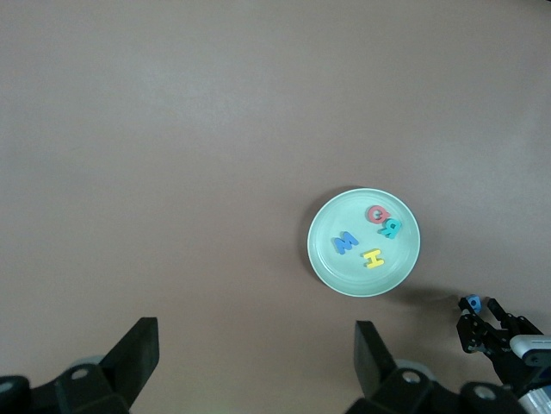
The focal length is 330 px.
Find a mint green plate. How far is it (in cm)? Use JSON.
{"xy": [345, 272], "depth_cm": 62.4}
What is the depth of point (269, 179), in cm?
60.6
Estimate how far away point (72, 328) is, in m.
0.67
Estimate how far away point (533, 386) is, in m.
0.43
